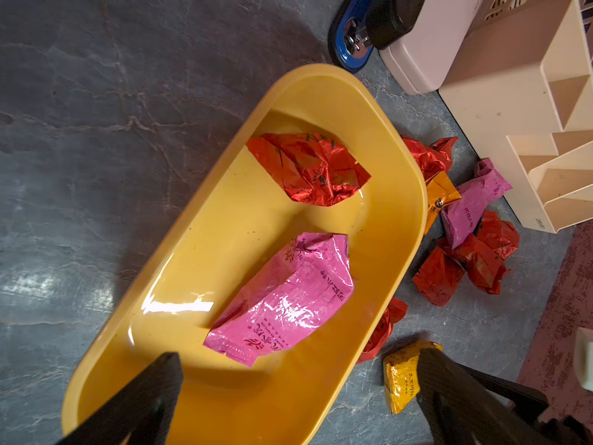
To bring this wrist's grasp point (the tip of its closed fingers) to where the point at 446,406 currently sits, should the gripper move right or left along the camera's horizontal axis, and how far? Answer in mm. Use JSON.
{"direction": "right", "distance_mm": 47}

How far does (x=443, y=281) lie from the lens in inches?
11.82

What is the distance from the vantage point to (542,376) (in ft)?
1.878

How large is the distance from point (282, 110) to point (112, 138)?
0.113 m

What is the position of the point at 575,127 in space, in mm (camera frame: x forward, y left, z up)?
(285, -327, 104)

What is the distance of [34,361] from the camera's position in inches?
6.19

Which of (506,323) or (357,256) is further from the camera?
(506,323)

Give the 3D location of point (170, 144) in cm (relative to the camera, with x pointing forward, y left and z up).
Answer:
(16.9, 8.5, 4.9)

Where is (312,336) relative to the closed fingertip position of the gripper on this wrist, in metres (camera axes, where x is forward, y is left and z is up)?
(0.132, -0.014, -0.047)

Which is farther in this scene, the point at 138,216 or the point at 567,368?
the point at 567,368

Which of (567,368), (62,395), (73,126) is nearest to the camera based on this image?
(73,126)

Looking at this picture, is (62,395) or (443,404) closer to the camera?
(443,404)

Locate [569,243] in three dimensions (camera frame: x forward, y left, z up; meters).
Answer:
(0.558, -0.623, -0.044)

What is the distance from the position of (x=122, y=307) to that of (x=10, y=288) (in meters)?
0.090

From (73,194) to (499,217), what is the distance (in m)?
0.521

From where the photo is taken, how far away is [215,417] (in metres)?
0.192

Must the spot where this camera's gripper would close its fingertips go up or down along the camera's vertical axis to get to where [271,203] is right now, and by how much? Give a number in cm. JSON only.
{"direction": "up", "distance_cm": 6.5}

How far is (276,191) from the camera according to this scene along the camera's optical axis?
0.207 m

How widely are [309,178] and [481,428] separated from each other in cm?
13.5

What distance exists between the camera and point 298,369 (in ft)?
0.723

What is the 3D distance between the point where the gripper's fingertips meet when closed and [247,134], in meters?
0.100

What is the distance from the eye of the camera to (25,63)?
132 millimetres

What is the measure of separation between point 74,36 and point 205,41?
0.229 feet

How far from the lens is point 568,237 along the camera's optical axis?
55.1cm

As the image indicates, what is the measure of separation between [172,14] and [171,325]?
0.647ft

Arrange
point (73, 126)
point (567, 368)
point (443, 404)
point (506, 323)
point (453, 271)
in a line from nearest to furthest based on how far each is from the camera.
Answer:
point (443, 404) → point (73, 126) → point (453, 271) → point (506, 323) → point (567, 368)

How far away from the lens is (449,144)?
0.255 meters
